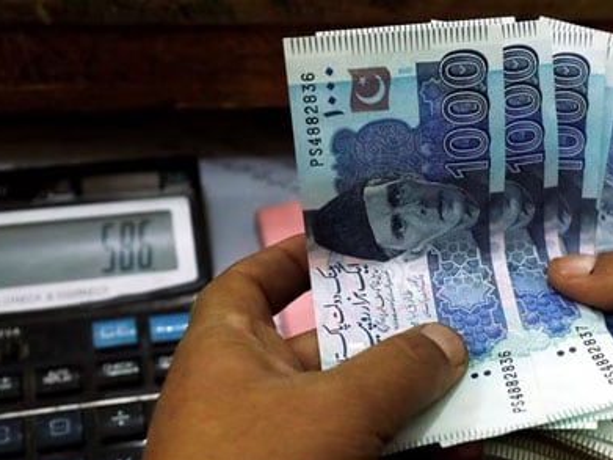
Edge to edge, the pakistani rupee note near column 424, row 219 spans 6 centimetres.
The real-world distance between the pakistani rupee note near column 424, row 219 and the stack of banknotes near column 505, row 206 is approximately 3 centimetres.
